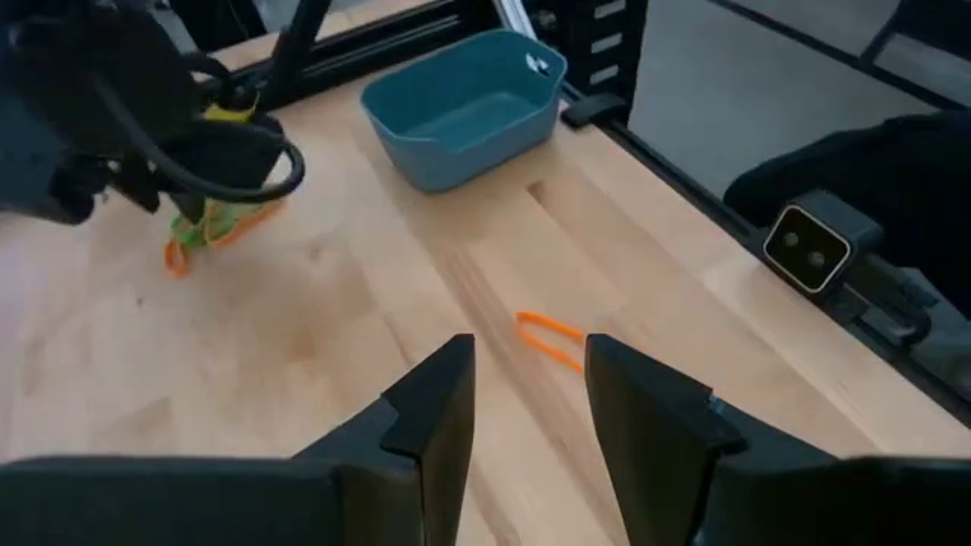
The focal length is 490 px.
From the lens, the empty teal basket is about 0.45 m away.
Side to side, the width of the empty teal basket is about 0.16 m.
